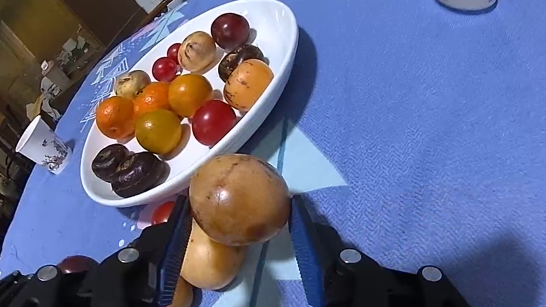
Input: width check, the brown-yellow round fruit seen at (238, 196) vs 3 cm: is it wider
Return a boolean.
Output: true
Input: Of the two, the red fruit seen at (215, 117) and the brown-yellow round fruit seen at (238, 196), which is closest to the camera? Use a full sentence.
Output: Of the red fruit seen at (215, 117) and the brown-yellow round fruit seen at (238, 196), the camera is closer to the brown-yellow round fruit.
